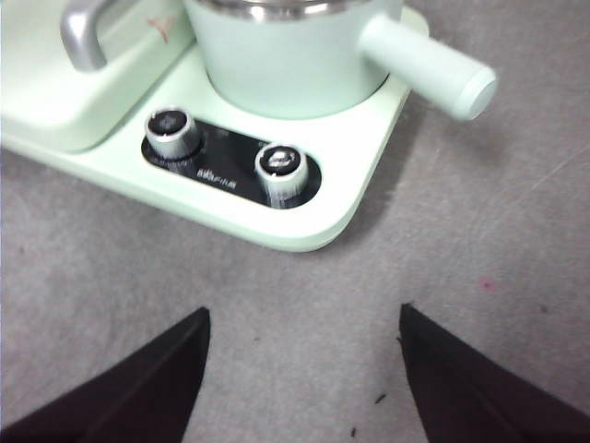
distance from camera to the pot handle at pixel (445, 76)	23.2cm
